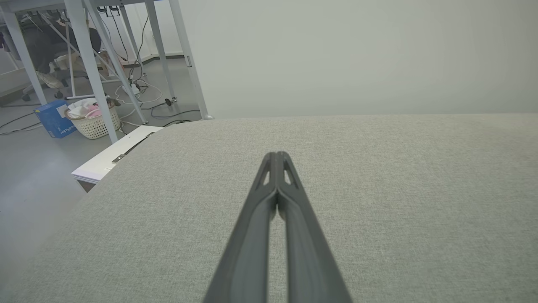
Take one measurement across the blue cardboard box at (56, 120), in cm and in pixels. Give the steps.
Actual size ≈ 21.5 cm
Endpoints: (49, 103), (63, 136)
Size in the image = √((63 - 49)² + (136 - 103)²) = 36 px
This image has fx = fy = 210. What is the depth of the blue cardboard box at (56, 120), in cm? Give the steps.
Depth = focal length · actual size / size in the image = 210 · 21.5 / 36 = 125.4 cm
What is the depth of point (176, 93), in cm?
171.6
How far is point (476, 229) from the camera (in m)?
0.21
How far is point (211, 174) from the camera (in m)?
0.32
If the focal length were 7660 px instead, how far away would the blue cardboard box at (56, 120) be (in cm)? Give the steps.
Depth = focal length · actual size / size in the image = 7660 · 21.5 / 36 = 4574.7 cm
